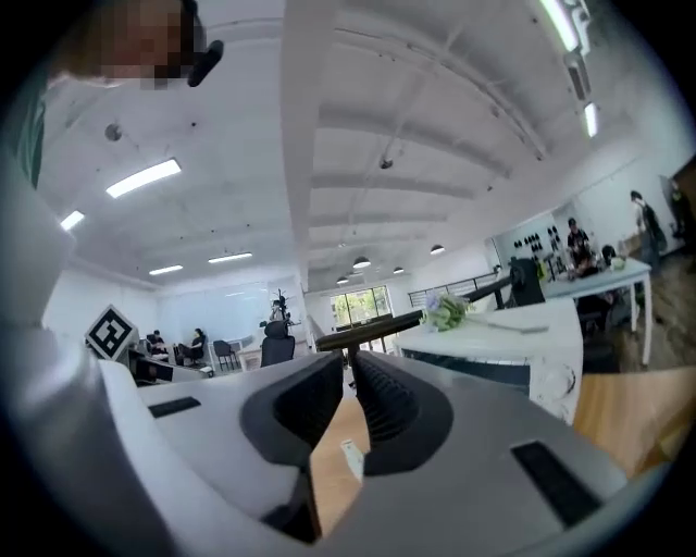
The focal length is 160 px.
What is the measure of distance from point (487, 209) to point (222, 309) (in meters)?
9.67

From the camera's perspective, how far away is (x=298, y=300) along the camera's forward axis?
5.33 m

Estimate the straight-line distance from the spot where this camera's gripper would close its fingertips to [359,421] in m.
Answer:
0.56

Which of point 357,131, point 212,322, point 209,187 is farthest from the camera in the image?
point 212,322

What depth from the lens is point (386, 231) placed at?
244.12 inches

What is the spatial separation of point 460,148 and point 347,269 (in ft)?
19.54

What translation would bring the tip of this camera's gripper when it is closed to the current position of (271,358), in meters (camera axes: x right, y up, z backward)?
(-0.698, -0.706, -1.152)

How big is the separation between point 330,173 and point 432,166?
8.096 feet

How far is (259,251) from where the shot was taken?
534.5 cm

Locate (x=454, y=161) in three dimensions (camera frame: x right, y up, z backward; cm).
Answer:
(248.2, 268.6, -315.2)

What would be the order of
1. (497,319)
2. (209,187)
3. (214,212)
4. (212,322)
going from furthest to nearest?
(212,322) > (214,212) > (209,187) > (497,319)

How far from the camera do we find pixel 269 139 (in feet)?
6.71

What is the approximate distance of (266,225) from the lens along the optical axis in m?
4.36

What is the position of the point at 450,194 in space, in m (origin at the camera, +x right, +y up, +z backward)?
(3.118, 2.455, -4.426)

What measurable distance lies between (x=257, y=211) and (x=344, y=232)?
284.5 centimetres

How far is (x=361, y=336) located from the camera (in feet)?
2.59

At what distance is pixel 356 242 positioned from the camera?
6.40 m

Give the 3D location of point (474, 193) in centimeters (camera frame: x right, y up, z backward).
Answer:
(430.2, 276.7, -462.1)

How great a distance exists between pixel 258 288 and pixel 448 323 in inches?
227.80

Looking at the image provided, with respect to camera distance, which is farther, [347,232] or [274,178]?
[347,232]

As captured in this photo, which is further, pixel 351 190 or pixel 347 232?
pixel 347 232

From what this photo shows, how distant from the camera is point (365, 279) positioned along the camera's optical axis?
7256mm

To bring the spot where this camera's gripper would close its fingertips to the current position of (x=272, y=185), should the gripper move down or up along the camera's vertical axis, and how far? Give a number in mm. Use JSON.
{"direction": "up", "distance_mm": 1899}

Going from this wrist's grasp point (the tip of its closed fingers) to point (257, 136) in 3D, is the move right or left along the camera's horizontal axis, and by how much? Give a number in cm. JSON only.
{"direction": "left", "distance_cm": 147.2}

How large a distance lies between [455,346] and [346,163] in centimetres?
360.5

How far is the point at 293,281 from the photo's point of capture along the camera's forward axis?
5.45 m

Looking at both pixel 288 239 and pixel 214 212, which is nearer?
pixel 214 212
